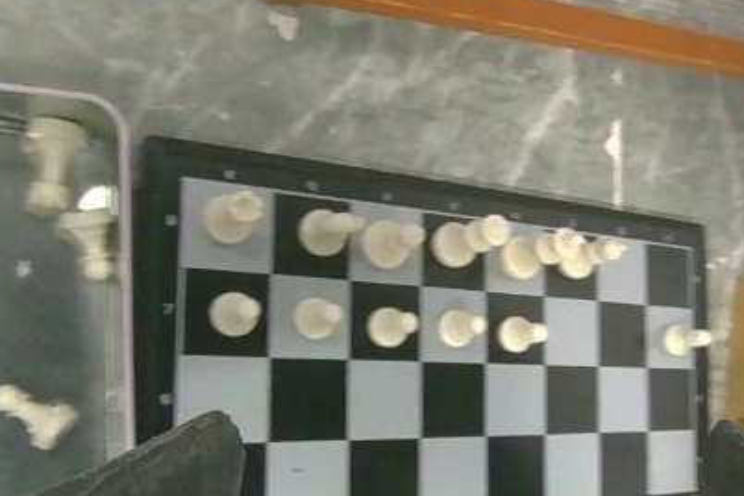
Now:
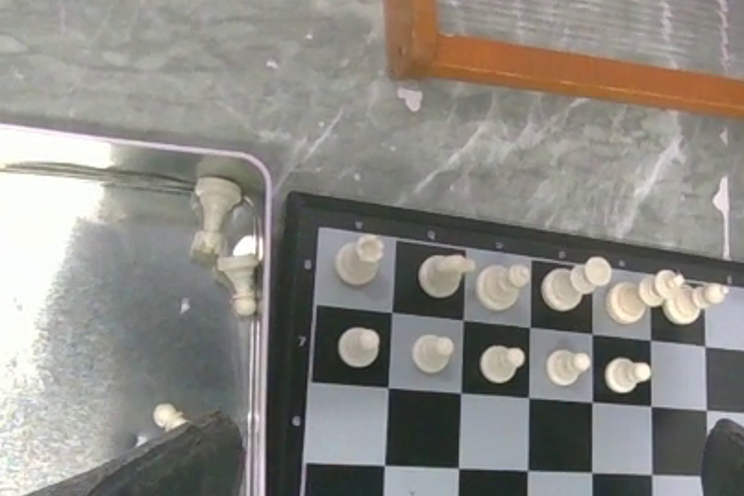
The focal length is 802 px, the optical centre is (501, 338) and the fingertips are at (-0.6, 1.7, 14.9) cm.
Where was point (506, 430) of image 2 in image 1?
[396, 396]
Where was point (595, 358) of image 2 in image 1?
[489, 317]
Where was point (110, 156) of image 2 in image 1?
out of view
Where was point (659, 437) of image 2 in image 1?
[552, 396]
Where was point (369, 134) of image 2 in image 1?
[237, 66]
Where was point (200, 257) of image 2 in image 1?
[40, 212]
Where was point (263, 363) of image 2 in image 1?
[125, 334]
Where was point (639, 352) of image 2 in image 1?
[532, 309]
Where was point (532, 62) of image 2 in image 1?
out of view
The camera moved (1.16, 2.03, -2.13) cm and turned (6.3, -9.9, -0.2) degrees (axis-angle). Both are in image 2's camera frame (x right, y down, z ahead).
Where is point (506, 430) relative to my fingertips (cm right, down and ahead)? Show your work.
Match in image 1: (396, 396)
Lens distortion: small
Corrected for the turn = (396, 396) rotated by (-6.3, 9.9, 0.2) degrees = (534, 485)
Parallax in y = 485 - 430 = 55 px
Pixels from centre = 485 - 338 = 147 px
Depth = (focal length * move down - pixels from centre * move ahead) / parallax = (802 * 2.03 - 147 * (-2.13)) / 55 = (1628.06 - (-313.11)) / 55 = 1941.17 / 55 = 35.3 cm
Right of the camera = (x - centre x) * depth / focal length = (506 - 501) * 35.3 / 802 = 0.2 cm
Down from the camera = (y - centre y) * depth / focal length = (430 - 338) * 35.3 / 802 = 4.0 cm
From the fingertips = (right, down, depth) - fingertips = (0.2, 4.0, 35.3) - (-0.6, 1.7, 14.9) = (0.8, 2.3, 20.4) cm
If I closed now, would that point be between the fingertips? no
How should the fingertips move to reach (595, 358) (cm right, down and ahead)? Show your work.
Match in image 1: (489, 317)
Lens distortion: small
Corrected for the turn = (489, 317) rotated by (-6.3, 9.9, 0.2) degrees = (629, 406)
Parallax in y = 406 - 358 = 48 px
Pixels from centre = 406 - 338 = 68 px
Depth = (focal length * move down - pixels from centre * move ahead) / parallax = (802 * 2.03 - 68 * (-2.13)) / 48 = (1628.06 - (-144.84)) / 48 = 1772.9 / 48 = 36.9 cm
Right of the camera = (x - centre x) * depth / focal length = (595 - 501) * 36.9 / 802 = 4.3 cm
Down from the camera = (y - centre y) * depth / focal length = (358 - 338) * 36.9 / 802 = 0.9 cm
From the fingertips = (right, down, depth) - fingertips = (4.3, 0.9, 36.9) - (-0.6, 1.7, 14.9) = (4.9, -0.8, 22.0) cm
If I closed now, would that point be between the fingertips? no
